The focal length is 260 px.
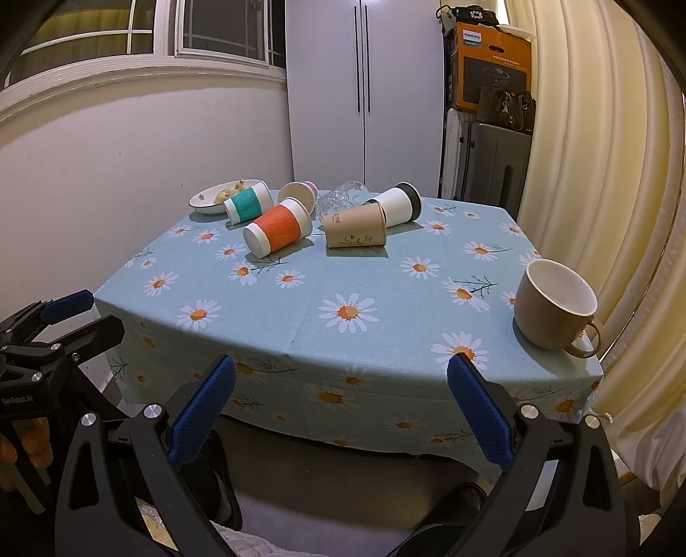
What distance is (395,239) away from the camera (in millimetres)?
428

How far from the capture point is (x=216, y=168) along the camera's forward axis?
1.001 m

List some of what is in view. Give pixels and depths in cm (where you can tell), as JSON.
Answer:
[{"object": "daisy-print blue cloth", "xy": [300, 317], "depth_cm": 28.9}, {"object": "teal-sleeved cup", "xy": [249, 208], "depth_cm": 48.7}, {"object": "clear glass", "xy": [339, 199]}, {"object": "pink cup", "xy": [298, 194]}, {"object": "brown paper cup", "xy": [355, 232], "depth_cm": 37.4}, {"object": "orange-sleeved cup", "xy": [278, 232], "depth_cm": 37.7}]

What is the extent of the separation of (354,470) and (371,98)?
5.868ft

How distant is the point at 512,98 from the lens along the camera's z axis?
0.783m

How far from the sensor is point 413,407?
0.250 metres

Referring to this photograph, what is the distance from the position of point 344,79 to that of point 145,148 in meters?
1.260

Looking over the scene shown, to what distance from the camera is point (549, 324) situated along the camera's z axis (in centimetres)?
19.8

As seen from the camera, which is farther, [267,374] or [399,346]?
[267,374]

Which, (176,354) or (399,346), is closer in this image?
(399,346)

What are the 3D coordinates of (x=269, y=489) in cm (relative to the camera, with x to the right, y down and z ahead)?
(-15.5, 45.5, 43.8)

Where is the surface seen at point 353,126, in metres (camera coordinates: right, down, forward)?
(0.091, -1.009, 1.461)

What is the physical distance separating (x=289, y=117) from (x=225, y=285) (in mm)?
1684

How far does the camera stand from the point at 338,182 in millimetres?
1722

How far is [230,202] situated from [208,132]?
0.715 metres

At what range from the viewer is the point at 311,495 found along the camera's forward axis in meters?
0.431

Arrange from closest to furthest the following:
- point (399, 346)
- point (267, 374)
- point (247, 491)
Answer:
point (399, 346) → point (267, 374) → point (247, 491)

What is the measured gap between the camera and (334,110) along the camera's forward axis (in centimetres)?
141.8
